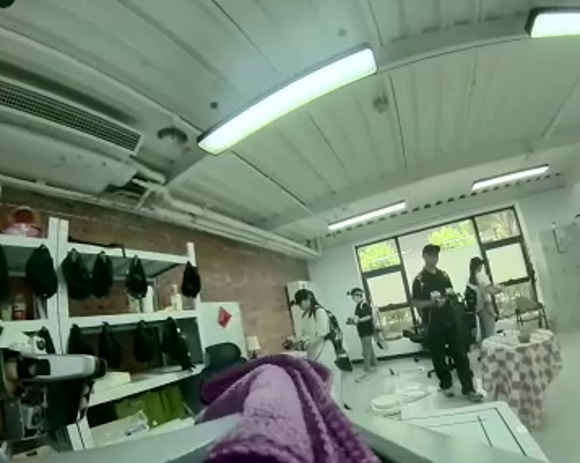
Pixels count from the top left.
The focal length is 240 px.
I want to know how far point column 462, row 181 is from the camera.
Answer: 386.1 centimetres
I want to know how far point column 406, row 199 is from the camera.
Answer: 439.2 centimetres
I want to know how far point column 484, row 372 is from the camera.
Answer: 150.9 centimetres
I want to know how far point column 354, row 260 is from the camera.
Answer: 553.1 centimetres
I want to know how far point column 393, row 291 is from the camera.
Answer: 512.8 centimetres
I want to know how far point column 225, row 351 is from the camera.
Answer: 186.3 centimetres
